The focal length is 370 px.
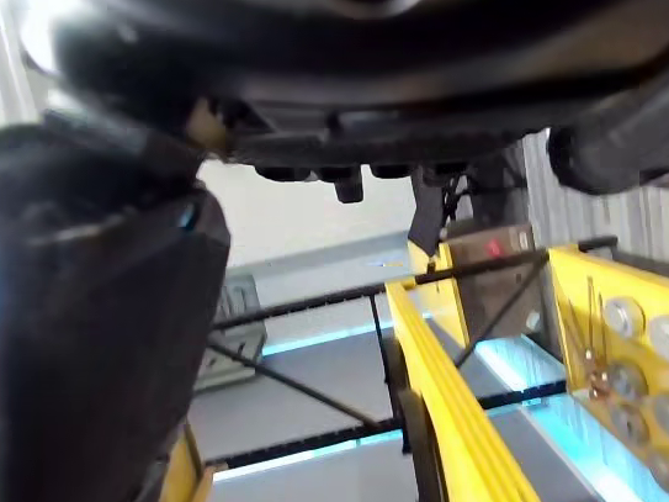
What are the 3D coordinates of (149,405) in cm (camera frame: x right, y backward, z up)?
(-3.4, -6.8, -2.8)

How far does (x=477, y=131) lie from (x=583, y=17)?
0.82 inches

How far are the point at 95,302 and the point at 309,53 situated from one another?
4.5 cm

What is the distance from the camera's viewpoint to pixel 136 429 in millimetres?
66

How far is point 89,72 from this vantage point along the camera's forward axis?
0.169 ft

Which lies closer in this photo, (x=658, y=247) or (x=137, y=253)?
(x=137, y=253)

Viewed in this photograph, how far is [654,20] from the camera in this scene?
4.8 centimetres

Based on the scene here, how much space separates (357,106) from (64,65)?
0.04 m

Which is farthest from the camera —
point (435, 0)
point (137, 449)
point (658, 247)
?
point (658, 247)

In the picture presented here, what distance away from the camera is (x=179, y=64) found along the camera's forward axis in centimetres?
5.2

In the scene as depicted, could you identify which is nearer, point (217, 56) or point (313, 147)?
point (217, 56)

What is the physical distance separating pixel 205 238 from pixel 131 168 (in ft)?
0.06

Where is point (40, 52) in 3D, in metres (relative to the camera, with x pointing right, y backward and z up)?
(-0.040, -0.049, 0.027)

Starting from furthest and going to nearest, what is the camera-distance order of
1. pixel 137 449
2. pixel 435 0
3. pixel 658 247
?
pixel 658 247 > pixel 137 449 > pixel 435 0

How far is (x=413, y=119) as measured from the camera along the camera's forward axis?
6.0cm

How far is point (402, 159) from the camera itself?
0.257 ft

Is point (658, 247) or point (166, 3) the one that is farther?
point (658, 247)

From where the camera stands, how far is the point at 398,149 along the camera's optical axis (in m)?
0.07

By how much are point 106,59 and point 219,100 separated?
1.5 centimetres

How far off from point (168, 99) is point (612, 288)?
1.09 m

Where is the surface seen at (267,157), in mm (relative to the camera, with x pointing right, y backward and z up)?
(-14, -77, 19)

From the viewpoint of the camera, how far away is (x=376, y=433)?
2.915ft

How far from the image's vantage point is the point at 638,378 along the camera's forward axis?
83.1 cm
